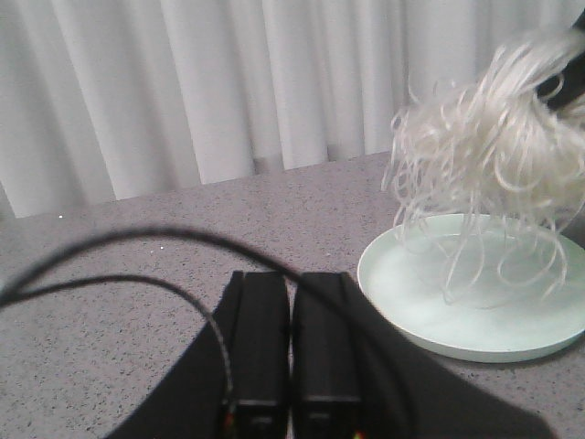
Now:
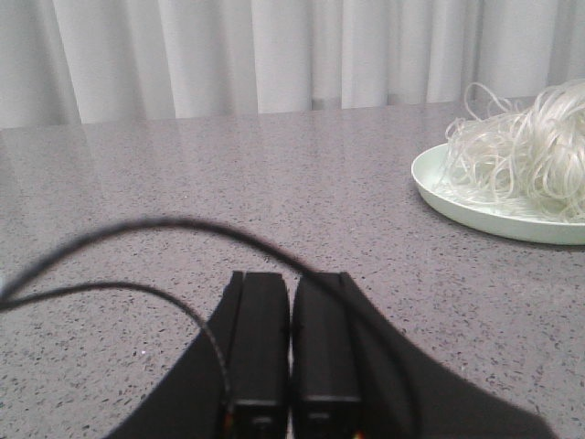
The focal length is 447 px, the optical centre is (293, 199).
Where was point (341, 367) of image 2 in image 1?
on the gripper
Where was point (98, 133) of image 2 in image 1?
[33, 229]
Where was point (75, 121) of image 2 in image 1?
[7, 212]
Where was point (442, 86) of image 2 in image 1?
[378, 137]
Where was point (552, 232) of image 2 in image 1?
[493, 354]
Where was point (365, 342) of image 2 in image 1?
on the gripper
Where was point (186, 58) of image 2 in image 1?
[119, 139]
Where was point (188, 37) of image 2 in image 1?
[118, 118]
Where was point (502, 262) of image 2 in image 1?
hidden
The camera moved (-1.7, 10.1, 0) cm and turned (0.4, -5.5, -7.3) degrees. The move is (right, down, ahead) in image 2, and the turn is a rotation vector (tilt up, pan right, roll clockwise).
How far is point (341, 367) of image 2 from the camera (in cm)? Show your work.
In image 1: it moves with the camera, so can't triangulate
Depth ≈ 8.4 cm
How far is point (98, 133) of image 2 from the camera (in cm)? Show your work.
In image 1: (33, 229)
Lens distortion: small
With the camera's turn undone = (33, 229) rotated by (-0.4, 5.5, 7.3) degrees = (86, 202)
Shift in y = 202 - 133 = 69 px
Pixels from centre = 202 - 199 = 3 px
Depth = (focal length · move down - pixels from centre · move ahead) / shift = (447 · 10.1 - 3 · 0) / 69 = (4514.7 - 0) / 69 = 4514.7 / 69 = 65.4 cm
